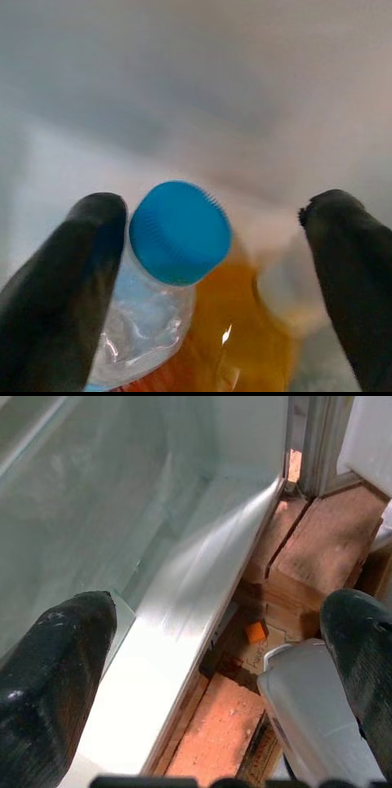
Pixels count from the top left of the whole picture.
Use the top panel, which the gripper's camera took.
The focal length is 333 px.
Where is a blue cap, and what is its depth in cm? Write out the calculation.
Pixel: (179, 232)
Edges: (145, 196), (211, 270)
Size in the image = sqrt((211 - 145)^2 + (270 - 196)^2) = 99 px
True size: about 2.9 cm
Distance from the camera = focal length * true size / size in the image = 333 * 2.9 / 99 = 9.8 cm
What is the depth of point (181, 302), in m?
0.112
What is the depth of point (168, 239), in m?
0.090
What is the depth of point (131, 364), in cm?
11.7
